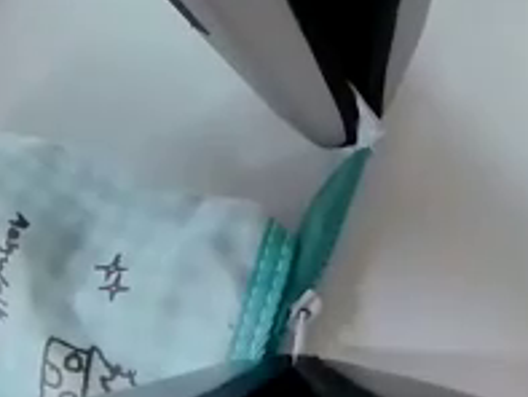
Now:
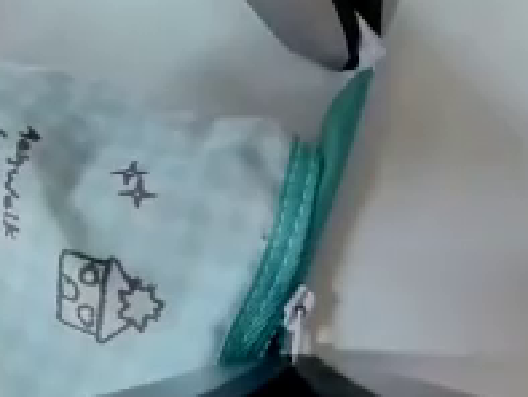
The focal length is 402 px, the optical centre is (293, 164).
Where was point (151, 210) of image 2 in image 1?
[127, 301]
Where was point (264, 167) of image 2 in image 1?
[235, 256]
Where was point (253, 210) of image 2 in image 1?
[221, 300]
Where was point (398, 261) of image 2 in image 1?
[373, 355]
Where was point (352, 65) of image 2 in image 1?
[349, 143]
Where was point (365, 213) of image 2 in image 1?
[346, 302]
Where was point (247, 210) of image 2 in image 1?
[217, 300]
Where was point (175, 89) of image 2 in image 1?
[171, 153]
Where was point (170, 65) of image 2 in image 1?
[167, 126]
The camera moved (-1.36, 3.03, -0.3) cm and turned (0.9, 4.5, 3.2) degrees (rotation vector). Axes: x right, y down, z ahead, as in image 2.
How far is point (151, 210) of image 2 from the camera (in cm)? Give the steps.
In image 1: (127, 301)
Lens distortion: too large to triangulate
Depth by eye ≈ 10.5 cm
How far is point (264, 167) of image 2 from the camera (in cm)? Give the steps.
In image 1: (235, 256)
Lens distortion: small
Without the rotation = (235, 256) rotated by (-0.9, -4.5, -3.2) degrees = (208, 268)
Shift in y = 268 - 167 = 101 px
Pixels from centre = 268 - 164 = 104 px
Depth = (focal length · move down - pixels from centre · move ahead) / shift = (402 · 3.03 - 104 · (-0.3)) / 101 = (1218.06 - (-31.2)) / 101 = 1249.26 / 101 = 12.4 cm
